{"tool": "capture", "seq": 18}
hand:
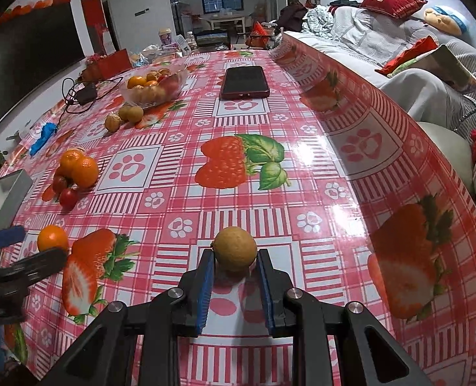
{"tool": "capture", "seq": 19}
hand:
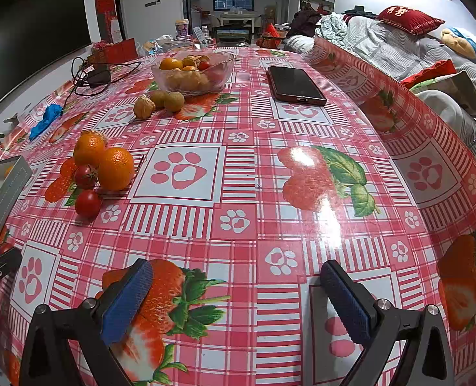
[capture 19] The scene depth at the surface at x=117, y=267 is 10.6 centimetres.
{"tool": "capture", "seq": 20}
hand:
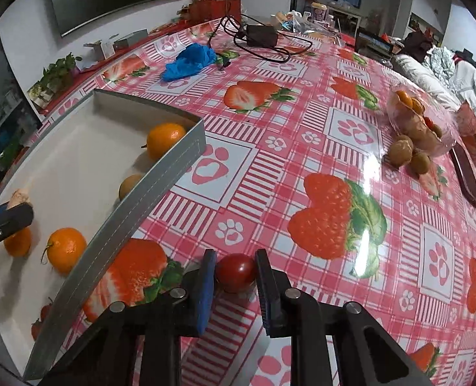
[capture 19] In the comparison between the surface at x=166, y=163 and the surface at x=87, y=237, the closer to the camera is the surface at x=87, y=237.
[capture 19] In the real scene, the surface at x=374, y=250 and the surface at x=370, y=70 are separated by 29.8 centimetres, point to point.
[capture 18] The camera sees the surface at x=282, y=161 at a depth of 18.2 centimetres.
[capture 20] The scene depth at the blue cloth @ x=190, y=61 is 27.2 centimetres.
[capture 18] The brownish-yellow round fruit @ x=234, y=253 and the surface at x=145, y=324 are 6.0 centimetres apart.
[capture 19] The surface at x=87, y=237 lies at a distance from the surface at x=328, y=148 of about 22.7 centimetres.
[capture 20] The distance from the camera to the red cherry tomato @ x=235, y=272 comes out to 10.2 centimetres.
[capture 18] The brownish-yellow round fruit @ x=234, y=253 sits 10.4 centimetres from the camera.
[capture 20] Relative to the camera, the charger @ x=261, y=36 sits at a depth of 32.6 centimetres.
